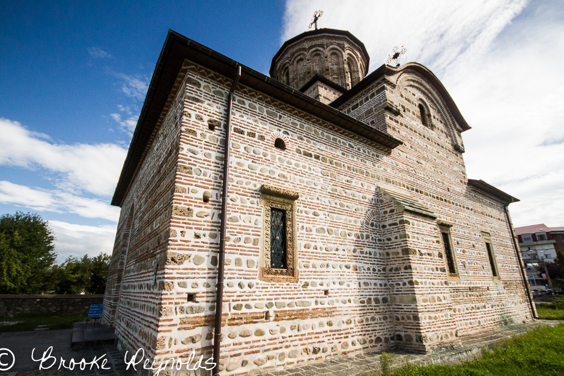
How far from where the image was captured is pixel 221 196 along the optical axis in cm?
445

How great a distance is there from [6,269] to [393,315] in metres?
22.4

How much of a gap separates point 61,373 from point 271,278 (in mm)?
3592

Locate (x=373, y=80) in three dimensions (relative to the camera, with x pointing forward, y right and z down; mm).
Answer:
(8834, 2959, -3499)

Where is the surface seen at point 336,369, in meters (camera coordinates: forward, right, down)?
(4.38, 0.88, 2.90)

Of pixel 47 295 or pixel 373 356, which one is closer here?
pixel 373 356

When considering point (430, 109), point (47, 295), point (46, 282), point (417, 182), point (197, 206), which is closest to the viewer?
point (197, 206)

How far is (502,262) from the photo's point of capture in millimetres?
10882

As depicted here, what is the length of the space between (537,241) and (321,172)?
52918 mm

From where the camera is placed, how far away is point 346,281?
561 centimetres

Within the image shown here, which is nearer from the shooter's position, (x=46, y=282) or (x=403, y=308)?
(x=403, y=308)

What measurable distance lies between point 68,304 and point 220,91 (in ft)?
48.9

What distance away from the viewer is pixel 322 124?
6550 millimetres

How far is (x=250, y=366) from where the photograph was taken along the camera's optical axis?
4.05 metres

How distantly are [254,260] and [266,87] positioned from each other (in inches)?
134

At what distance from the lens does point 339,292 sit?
17.8 ft

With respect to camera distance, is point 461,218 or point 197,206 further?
point 461,218

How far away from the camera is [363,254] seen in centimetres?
613

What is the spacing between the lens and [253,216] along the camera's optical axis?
15.5ft

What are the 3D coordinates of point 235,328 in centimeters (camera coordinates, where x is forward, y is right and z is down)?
(405, -70, 209)

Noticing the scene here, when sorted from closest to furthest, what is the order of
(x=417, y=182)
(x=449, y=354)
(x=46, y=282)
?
(x=449, y=354), (x=417, y=182), (x=46, y=282)

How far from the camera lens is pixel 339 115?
257 inches

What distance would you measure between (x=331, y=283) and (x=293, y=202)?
176cm
